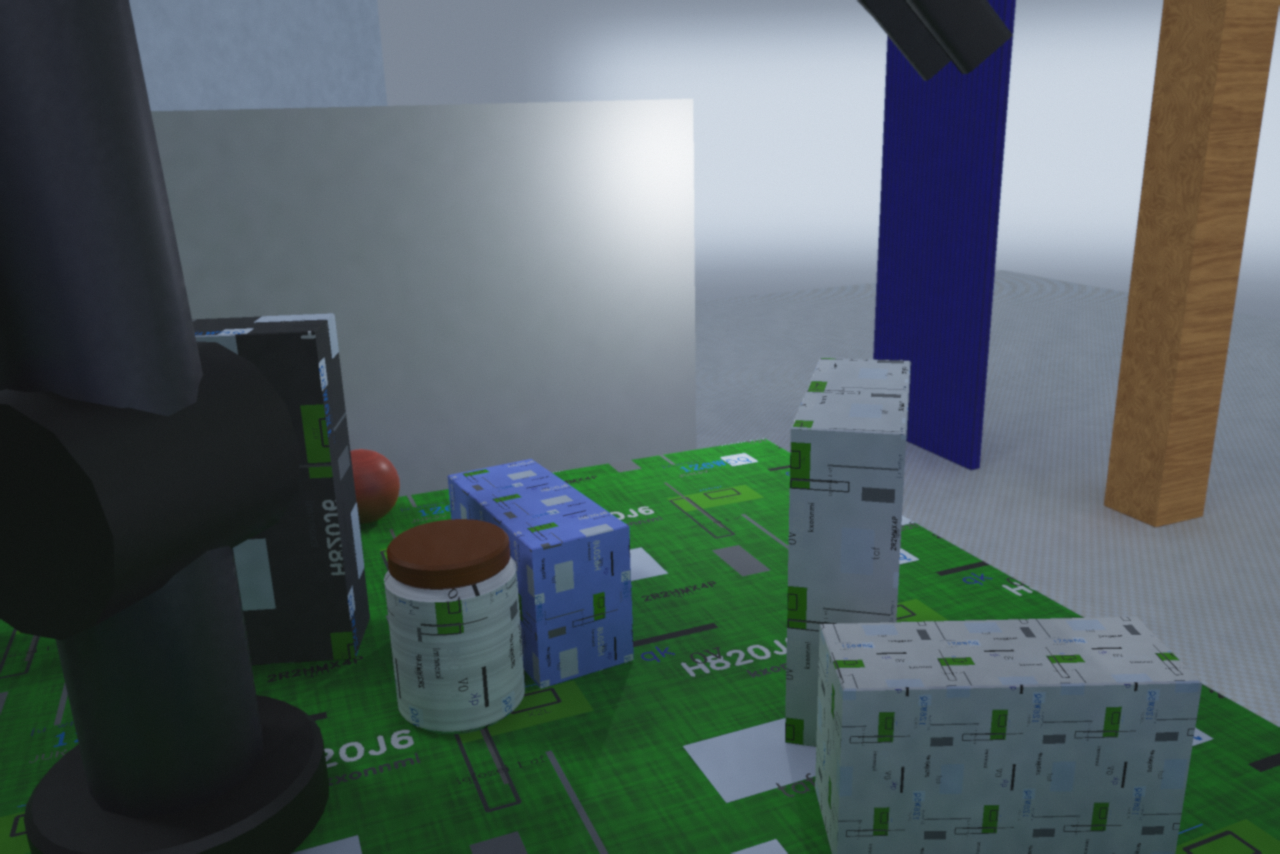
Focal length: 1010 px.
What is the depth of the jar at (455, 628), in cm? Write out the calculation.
Actual span ≈ 12.5 cm
Edge pixels: (444, 520), (467, 732)
Span in pixels = √((467 − 444)² + (732 − 520)²) = 213 px
Depth = focal length × actual span / span in pixels = 1010 × 12.5 / 213 = 59.3 cm
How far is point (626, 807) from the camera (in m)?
0.527
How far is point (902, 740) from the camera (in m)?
0.457
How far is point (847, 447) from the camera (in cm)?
51.5
